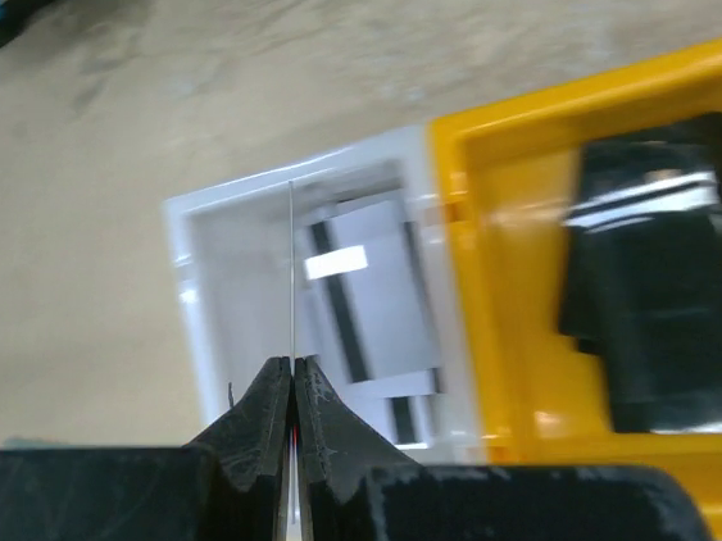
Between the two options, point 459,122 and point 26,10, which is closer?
point 459,122

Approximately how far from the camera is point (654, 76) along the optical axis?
7.22 inches

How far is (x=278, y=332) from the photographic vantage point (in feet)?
0.976

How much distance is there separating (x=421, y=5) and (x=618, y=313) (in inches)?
6.78

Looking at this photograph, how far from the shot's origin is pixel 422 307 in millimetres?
277

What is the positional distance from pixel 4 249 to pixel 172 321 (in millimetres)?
158

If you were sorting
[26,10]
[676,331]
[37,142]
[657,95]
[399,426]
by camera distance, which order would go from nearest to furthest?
[657,95], [676,331], [399,426], [26,10], [37,142]

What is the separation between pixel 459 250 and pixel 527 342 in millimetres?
89

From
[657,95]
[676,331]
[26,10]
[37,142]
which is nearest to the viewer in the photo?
[657,95]

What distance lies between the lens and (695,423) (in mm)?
245

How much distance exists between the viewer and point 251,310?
0.278 metres

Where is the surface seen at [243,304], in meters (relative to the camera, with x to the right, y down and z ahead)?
(-0.059, 0.017, 0.271)

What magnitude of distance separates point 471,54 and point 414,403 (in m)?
0.173

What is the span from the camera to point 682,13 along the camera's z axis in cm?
24.8

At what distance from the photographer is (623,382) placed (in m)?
0.249

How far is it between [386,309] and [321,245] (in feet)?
0.156

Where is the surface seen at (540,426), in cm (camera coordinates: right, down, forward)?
(8.3, 7.3, 27.0)

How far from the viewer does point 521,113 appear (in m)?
0.195

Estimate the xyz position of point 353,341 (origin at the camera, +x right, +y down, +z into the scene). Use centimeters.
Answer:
(-0.5, 3.7, 28.9)

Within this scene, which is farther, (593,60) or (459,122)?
(593,60)

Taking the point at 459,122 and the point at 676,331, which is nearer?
the point at 459,122

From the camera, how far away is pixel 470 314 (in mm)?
204

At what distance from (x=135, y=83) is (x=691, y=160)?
0.301 metres
